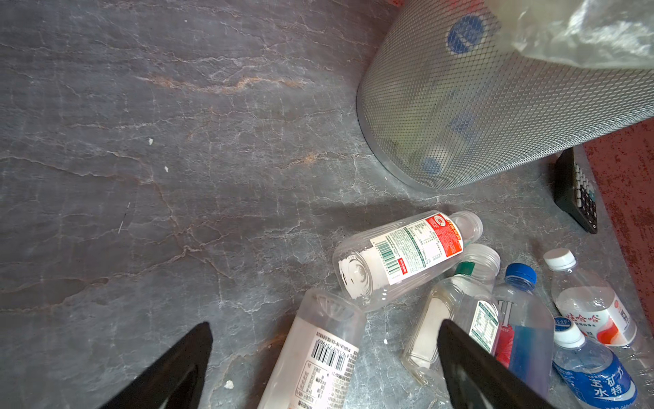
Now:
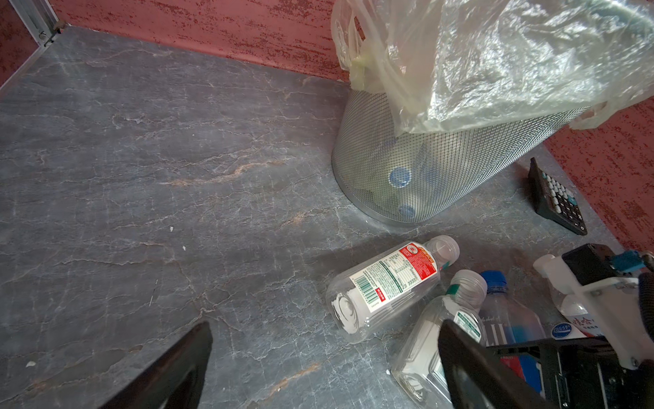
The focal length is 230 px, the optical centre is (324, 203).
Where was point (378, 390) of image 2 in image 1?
[373, 358]
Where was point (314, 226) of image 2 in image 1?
[327, 172]
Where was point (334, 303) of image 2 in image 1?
[341, 263]
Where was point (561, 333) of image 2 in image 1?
[560, 327]
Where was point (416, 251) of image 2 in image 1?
[444, 223]
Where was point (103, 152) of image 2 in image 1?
[54, 14]
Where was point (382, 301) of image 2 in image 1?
[404, 273]
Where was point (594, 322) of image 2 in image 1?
[589, 320]
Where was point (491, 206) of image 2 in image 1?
[514, 187]
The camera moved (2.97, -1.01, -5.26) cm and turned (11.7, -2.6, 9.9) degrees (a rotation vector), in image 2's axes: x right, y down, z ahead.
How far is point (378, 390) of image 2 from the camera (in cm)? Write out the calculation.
Same point in image 1: (373, 358)
Lens distortion: small, but non-square pixels can throw off triangulation
Depth ≈ 25.0 cm
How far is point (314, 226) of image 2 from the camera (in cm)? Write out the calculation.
Same point in image 1: (327, 172)
Lens distortion: small
With the camera's turn undone = (327, 172) rotated by (-11.7, 2.6, -9.9) degrees = (336, 218)
Parallax in x = 336 − 314 = 22 px
Pixels from centre = 336 − 324 = 12 px
Depth = (focal length × move right − pixels from centre × move ahead) / parallax = (230 × 2.97 − 12 × (-5.26)) / 22 = (683.1 − (-63.12)) / 22 = 746.22 / 22 = 33.9 cm
